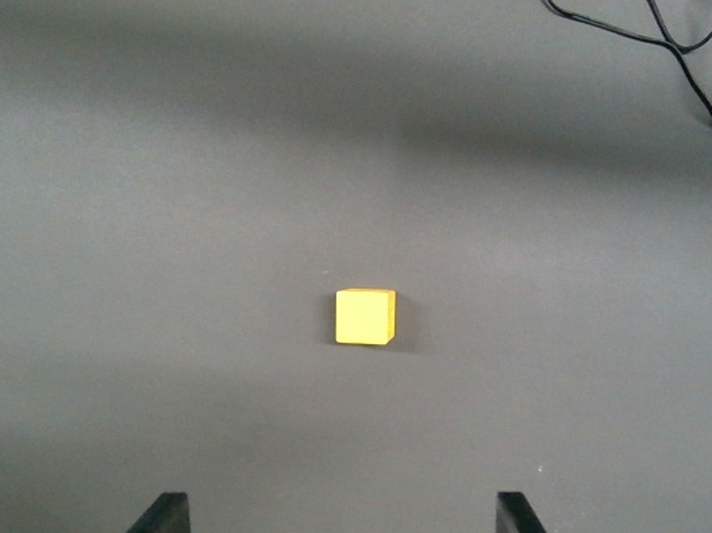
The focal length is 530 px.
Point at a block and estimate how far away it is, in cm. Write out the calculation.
Location: (365, 309)
Edge pixels: (337, 315), (394, 317)
Size in the image = √((394 - 337)² + (317 - 315)²) = 57 px
Real size ≈ 5.4 cm
Depth = focal length × real size / size in the image = 530 × 5.4 / 57 = 50.2 cm
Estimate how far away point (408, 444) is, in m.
0.557
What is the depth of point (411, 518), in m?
0.566
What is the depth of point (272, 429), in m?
0.566
